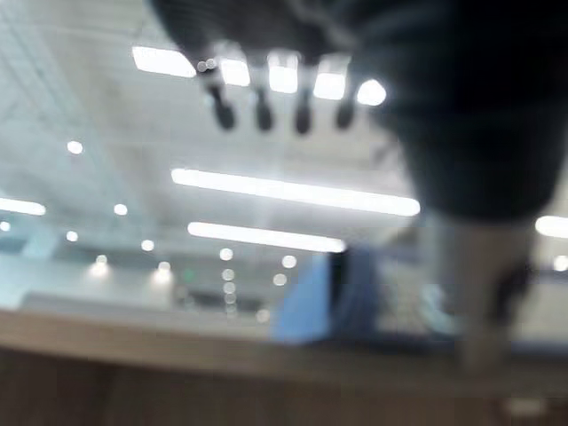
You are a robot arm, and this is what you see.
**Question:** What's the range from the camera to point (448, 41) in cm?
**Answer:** 6.9 cm.

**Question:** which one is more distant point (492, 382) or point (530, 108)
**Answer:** Point (492, 382).

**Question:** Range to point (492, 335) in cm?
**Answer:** 14.2 cm.

